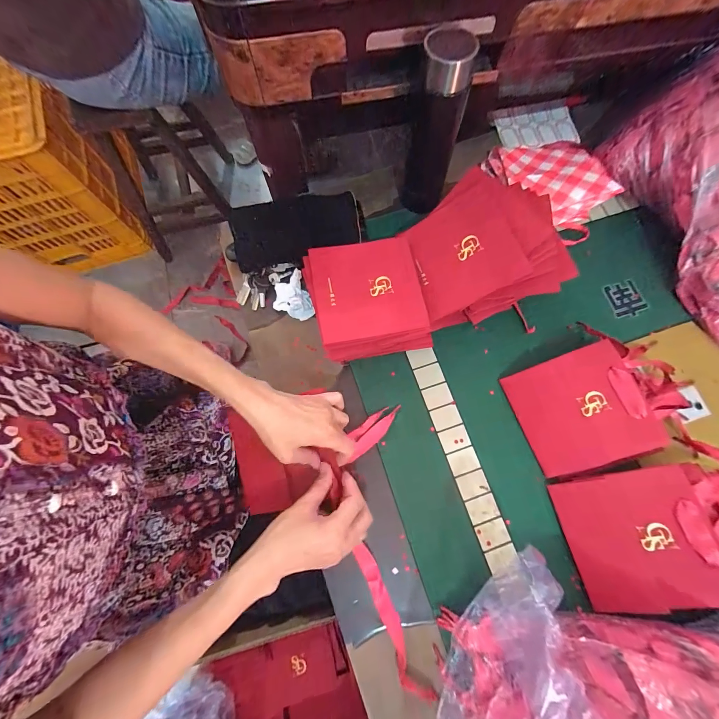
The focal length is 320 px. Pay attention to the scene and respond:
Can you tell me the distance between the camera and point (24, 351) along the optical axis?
0.254 m

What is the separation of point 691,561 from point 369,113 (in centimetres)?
64.7

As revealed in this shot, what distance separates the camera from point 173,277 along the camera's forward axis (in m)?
1.047

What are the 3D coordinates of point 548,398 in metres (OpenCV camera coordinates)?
(0.253, 0.052, 0.423)

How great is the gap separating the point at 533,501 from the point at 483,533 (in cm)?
8.0

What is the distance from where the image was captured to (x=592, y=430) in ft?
1.309

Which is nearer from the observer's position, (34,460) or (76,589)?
(34,460)

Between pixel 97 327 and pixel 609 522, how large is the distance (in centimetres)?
61.7

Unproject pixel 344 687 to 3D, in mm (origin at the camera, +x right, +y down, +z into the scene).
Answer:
(-30, 656, 633)

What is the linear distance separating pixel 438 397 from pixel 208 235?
89.9 centimetres

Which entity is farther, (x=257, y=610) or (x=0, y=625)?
(x=257, y=610)

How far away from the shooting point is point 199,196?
0.902 metres

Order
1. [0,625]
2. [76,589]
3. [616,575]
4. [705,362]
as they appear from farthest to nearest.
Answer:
[705,362] → [616,575] → [76,589] → [0,625]

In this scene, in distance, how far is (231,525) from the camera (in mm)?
464

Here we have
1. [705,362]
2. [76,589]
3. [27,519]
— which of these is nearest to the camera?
[27,519]

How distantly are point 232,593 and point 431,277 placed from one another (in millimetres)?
427

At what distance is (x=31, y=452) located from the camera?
0.218m

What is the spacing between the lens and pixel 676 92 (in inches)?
16.82

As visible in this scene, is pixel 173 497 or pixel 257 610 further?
pixel 257 610

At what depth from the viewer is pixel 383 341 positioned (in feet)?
1.391

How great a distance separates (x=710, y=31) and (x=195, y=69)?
799mm

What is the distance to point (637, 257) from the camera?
0.494 metres

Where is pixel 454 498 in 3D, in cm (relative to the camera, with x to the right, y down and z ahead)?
(12.3, 18.0, 41.0)
